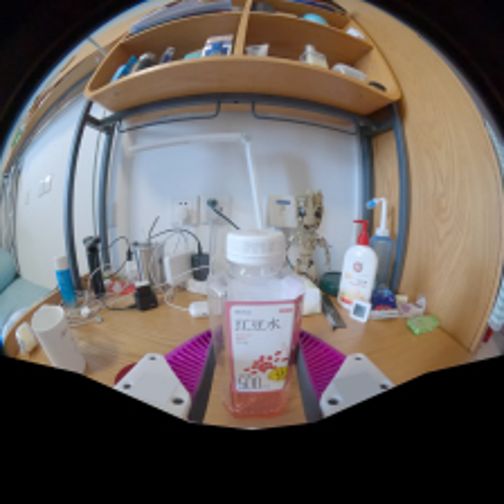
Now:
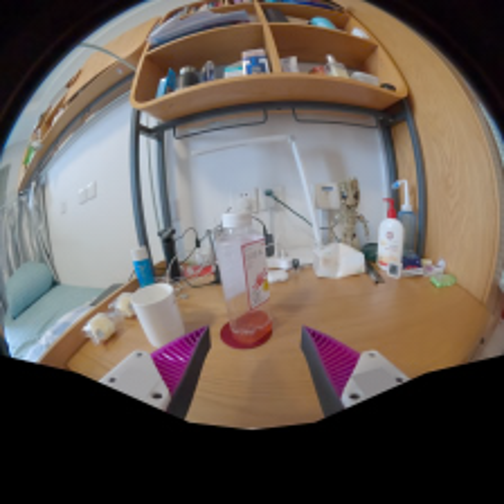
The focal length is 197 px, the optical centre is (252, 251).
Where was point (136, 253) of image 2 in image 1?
[57, 261]
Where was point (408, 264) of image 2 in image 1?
[379, 303]
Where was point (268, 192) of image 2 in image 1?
[212, 202]
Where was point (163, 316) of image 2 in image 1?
[53, 346]
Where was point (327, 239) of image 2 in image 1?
[278, 265]
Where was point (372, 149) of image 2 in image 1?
[347, 160]
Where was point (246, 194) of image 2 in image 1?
[185, 203]
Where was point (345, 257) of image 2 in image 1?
[294, 292]
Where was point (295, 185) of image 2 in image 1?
[246, 196]
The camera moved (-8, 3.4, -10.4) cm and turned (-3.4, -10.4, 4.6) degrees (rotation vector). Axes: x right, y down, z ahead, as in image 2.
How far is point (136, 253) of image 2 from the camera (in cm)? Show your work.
Match in image 1: (57, 261)
Lens distortion: too large to triangulate
Depth ~ 43.2 cm
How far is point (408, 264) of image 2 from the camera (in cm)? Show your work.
Match in image 1: (379, 303)
Lens distortion: too large to triangulate
Depth ~ 40.8 cm
